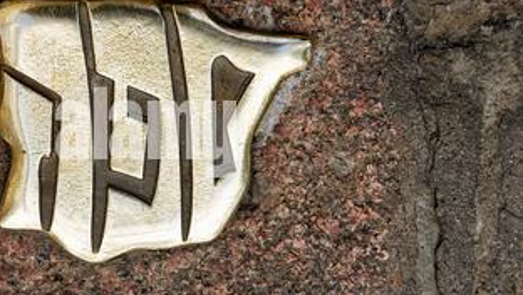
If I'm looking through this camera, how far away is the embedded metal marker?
The distance from the camera to the embedded metal marker is 0.658 m.
